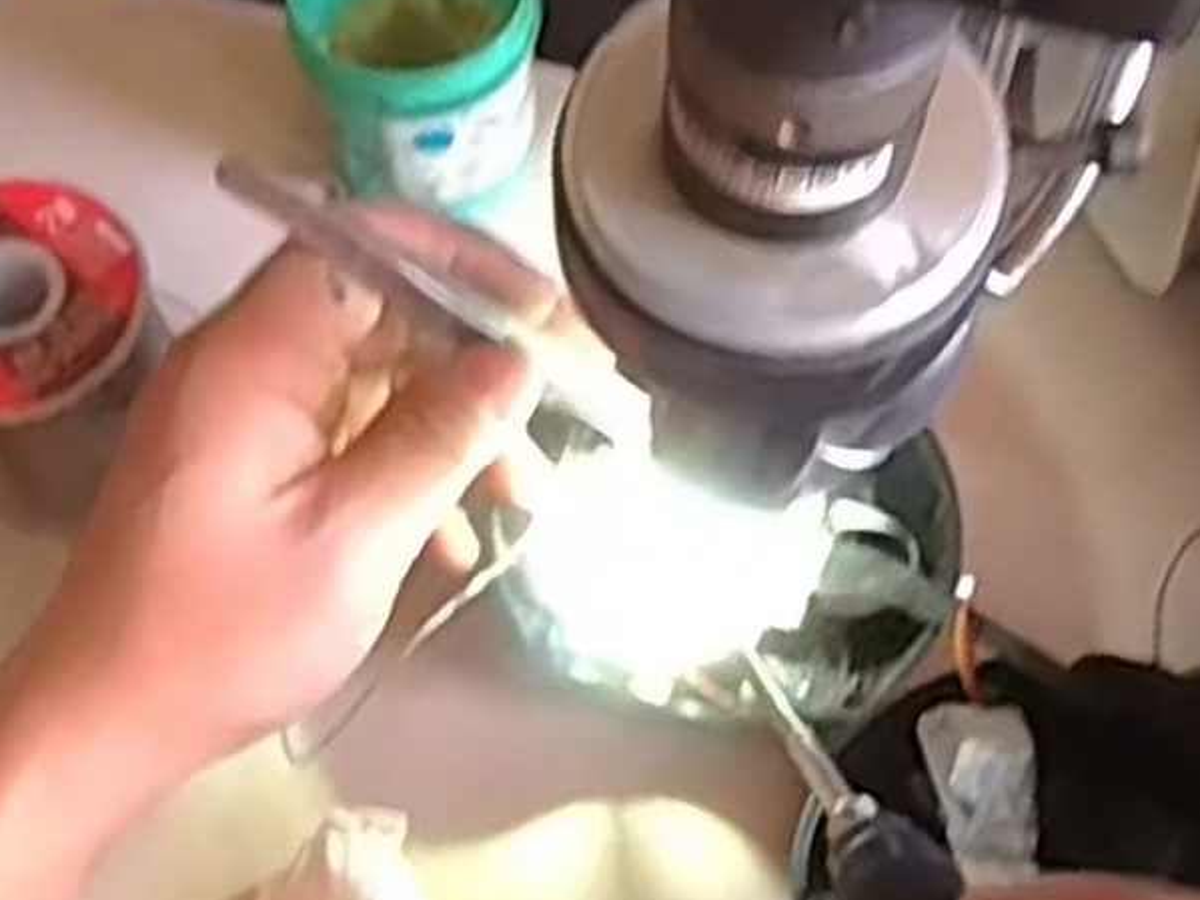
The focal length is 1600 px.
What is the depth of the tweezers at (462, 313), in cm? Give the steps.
Opposite edges: (228, 161), (650, 434)
Physical size across the view ≈ 10.3 cm
Apparent size = √((650 − 228)² + (434 − 161)²) = 503 px
Depth = focal length × physical size ÷ apparent size = 1600 × 10.3 ÷ 503 = 32.8 cm
